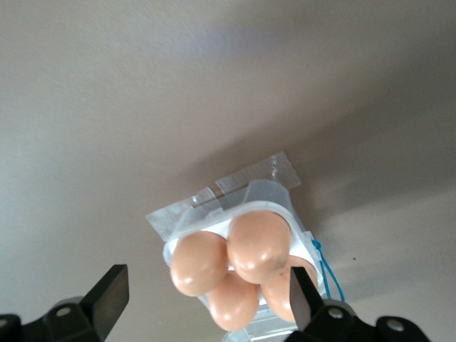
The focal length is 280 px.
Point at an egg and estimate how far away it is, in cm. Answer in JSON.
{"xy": [198, 267], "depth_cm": 18.0}
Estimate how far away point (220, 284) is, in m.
0.195
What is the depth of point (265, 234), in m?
0.165
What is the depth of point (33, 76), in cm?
19.0
